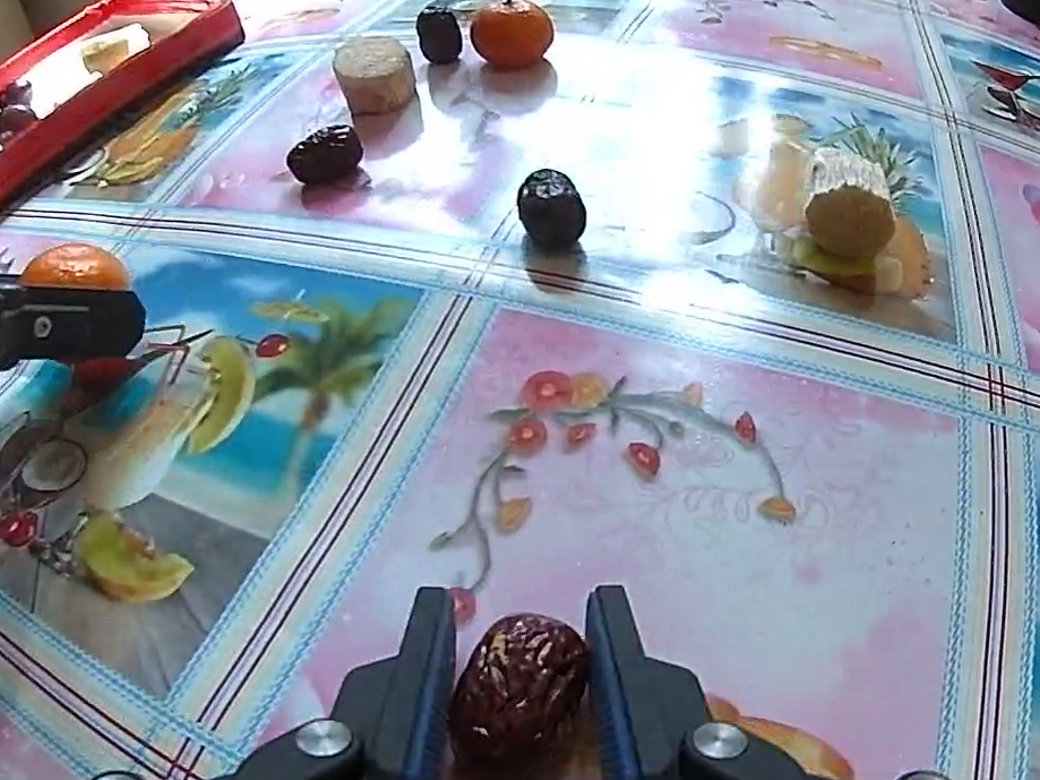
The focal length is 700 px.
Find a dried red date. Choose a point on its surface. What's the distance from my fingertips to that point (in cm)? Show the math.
Where the fingertips would meet: pixel (520, 627), depth ≈ 12.9 cm
Dried red date: pixel (521, 690), depth ≈ 10.0 cm
Forward = object depth - fingertip depth = 10.0 - 12.9 = -2.9 cm
Right of the fingertips ≈ 0.0 cm
Down from the fingertips ≈ 0.2 cm
Straight-line distance = √(forward² + right² + down²) = √((-2.9)² + 0.0² + 0.2²) = 2.9 cm
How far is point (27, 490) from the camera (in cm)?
15.6
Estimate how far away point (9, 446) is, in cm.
16.7
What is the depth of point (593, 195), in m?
0.202
